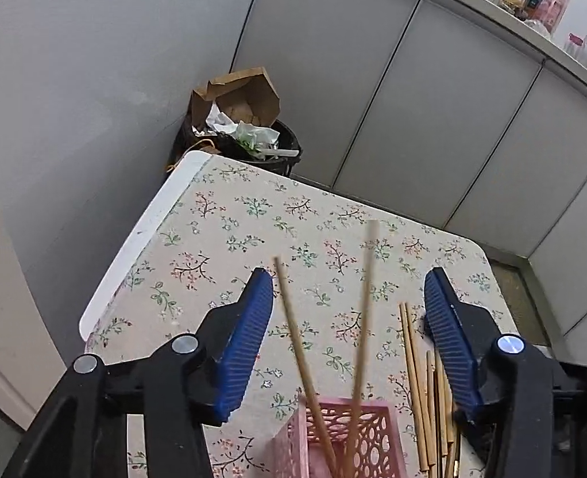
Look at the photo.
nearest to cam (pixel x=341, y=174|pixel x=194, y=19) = pixel x=194, y=19
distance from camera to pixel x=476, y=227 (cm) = 109.2
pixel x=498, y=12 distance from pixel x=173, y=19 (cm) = 76.4
